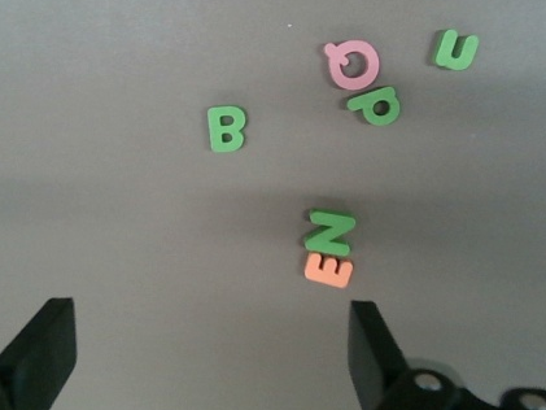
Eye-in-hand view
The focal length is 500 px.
**Suppose a toss meant for the orange letter at pixel <320, 271> hit the green letter at pixel <226, 132> instead. Did it go wide to the left or right of the target, as seen by the camera?**
left

**To approach the orange letter at pixel <320, 271> from the side facing the green letter at pixel <226, 132>, do I come in from the right or left, in the camera view?**
left

**Sweeping a ruler's edge top-to-bottom across the picture, which object does it meet first, the orange letter at pixel <320, 271> or the green letter at pixel <226, 132>?**
the green letter

